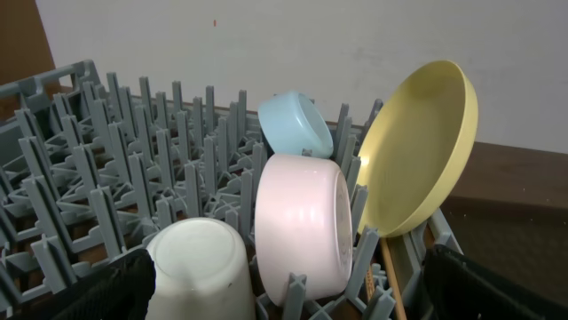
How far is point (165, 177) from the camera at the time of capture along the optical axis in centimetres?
35.6

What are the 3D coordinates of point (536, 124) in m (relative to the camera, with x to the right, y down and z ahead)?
(0.515, -0.074, 0.586)

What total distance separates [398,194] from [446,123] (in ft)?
0.270

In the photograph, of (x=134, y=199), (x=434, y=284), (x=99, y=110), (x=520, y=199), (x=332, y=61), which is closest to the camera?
(x=434, y=284)

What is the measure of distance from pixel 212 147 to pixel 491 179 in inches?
18.08

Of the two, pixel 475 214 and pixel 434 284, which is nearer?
pixel 434 284

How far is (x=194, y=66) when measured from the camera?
581 millimetres

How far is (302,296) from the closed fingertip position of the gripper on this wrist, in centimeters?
9.9

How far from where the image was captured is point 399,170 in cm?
30.8

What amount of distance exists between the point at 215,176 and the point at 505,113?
0.591 m

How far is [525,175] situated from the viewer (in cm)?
50.4

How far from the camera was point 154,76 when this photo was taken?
1.974 ft

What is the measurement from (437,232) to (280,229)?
12.9cm

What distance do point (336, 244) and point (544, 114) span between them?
64.0 cm

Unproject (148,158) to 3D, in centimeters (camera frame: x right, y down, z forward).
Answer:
(-19.4, -0.3, 40.5)

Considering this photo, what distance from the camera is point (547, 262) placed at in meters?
0.330

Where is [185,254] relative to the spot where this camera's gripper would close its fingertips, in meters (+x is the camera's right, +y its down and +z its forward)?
(-0.055, 0.019, 0.065)

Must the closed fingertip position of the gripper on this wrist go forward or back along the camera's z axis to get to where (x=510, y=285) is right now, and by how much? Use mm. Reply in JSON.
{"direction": "back", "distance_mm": 30}

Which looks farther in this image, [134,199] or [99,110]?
[99,110]

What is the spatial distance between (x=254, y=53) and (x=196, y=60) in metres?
0.118

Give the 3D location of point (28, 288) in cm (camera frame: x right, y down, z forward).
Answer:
(-22.7, 11.2, 25.2)

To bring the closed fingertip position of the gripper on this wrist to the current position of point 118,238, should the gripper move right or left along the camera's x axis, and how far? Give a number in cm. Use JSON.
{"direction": "left", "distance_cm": 15.0}

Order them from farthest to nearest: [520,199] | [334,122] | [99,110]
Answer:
1. [334,122]
2. [520,199]
3. [99,110]

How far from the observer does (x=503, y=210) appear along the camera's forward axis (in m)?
0.400

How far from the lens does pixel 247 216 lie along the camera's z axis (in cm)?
29.5

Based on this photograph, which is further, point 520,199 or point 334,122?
point 334,122

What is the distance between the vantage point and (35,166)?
29.2 cm
